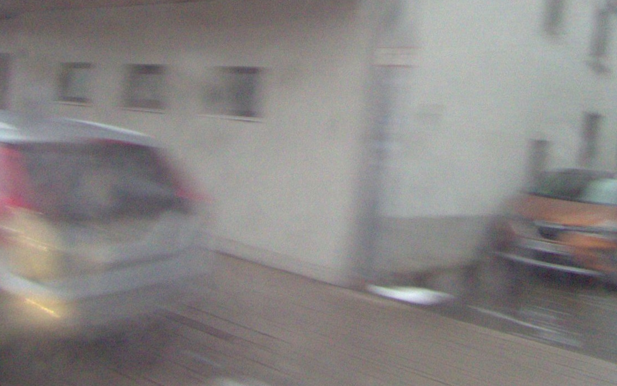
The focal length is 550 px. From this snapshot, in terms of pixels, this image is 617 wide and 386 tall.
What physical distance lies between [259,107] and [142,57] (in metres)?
2.35

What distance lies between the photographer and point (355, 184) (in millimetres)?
5941

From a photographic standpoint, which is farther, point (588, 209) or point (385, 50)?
point (588, 209)

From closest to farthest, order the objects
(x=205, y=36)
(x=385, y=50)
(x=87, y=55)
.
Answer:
1. (x=385, y=50)
2. (x=205, y=36)
3. (x=87, y=55)

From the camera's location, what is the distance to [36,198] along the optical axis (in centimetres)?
298

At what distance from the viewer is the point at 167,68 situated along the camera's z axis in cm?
761

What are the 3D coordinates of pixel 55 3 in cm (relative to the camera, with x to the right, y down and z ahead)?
(-408, -296, 904)

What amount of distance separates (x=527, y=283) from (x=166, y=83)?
18.2ft

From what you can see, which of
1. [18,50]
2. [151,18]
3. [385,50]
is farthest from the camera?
[18,50]

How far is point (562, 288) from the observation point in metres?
7.13

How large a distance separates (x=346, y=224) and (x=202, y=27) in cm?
329

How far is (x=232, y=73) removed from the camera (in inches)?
278

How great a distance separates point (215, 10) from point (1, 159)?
4.57 m

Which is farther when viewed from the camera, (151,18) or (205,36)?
(151,18)

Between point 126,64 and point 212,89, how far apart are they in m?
1.75

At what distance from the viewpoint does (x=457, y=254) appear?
7.80m

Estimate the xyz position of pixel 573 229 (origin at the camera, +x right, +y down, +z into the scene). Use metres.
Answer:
(3.45, 0.46, 6.96)

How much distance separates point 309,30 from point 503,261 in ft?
14.3

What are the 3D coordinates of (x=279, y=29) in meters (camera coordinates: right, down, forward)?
(-0.34, -1.89, 6.53)

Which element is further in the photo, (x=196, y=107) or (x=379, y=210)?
(x=196, y=107)

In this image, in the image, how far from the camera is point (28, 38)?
9.69 meters

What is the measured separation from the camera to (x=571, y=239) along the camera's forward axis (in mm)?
6963

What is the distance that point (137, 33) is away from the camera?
7995mm
